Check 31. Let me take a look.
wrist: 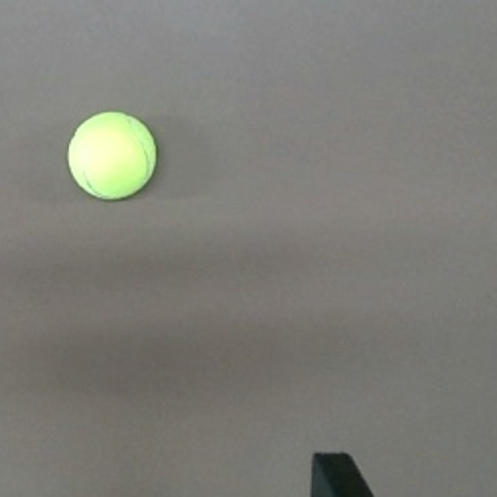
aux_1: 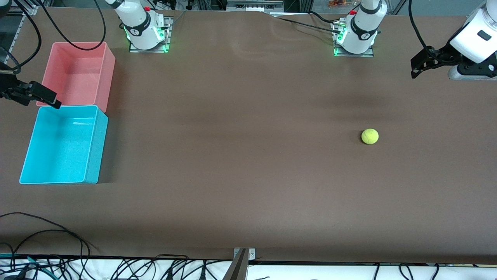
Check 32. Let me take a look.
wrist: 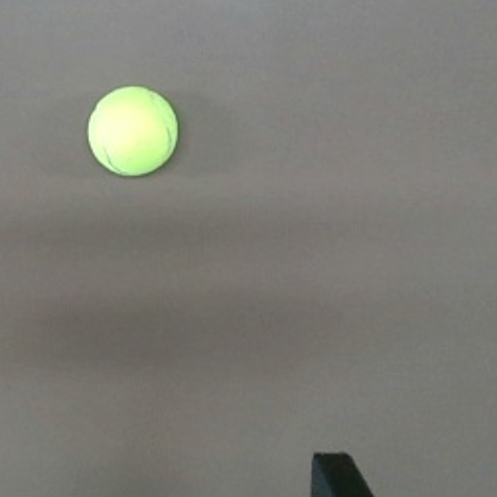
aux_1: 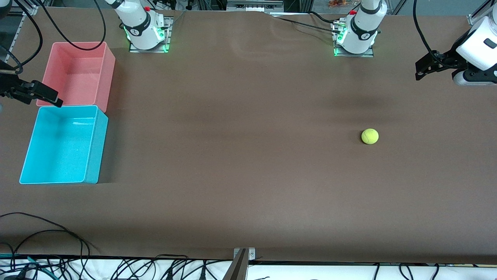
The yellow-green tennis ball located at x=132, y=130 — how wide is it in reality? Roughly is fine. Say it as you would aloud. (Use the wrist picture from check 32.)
seven centimetres

